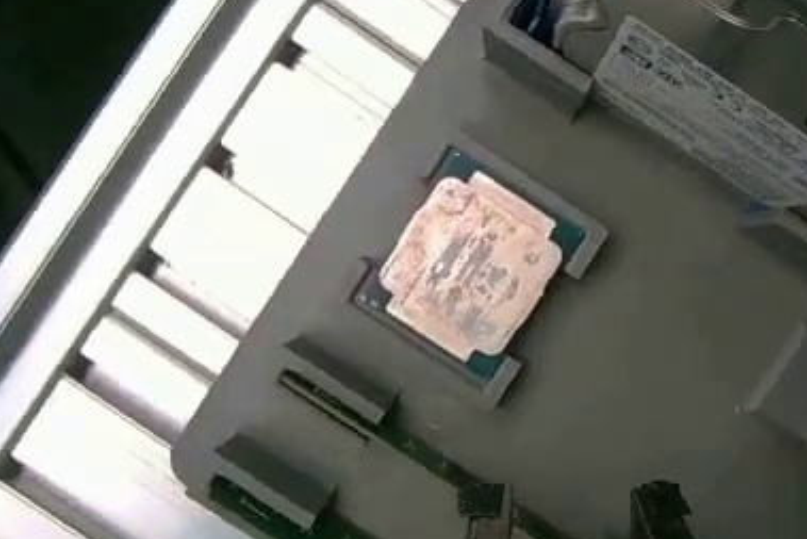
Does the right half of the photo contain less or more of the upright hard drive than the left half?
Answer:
More.
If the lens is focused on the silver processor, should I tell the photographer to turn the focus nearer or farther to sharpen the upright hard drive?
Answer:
Nearer.
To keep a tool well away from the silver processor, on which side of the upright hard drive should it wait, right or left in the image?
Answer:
Right.
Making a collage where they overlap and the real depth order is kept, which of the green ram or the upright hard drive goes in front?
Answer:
The upright hard drive.
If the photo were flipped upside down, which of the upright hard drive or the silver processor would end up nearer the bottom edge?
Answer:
The upright hard drive.
